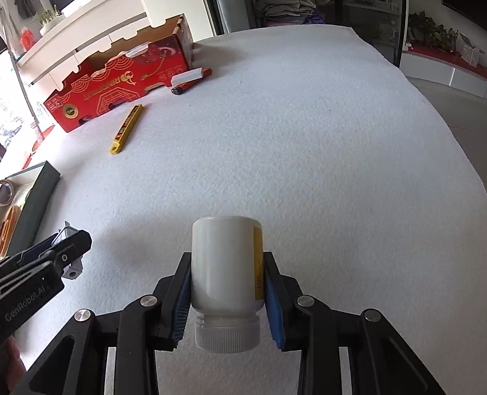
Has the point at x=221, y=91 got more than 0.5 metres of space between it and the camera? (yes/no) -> No
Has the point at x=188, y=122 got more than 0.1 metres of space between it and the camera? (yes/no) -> Yes
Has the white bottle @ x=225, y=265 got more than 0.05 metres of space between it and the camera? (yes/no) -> Yes
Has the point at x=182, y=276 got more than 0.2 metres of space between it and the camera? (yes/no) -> No
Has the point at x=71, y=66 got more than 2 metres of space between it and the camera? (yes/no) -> No
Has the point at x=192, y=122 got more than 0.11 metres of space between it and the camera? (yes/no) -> Yes
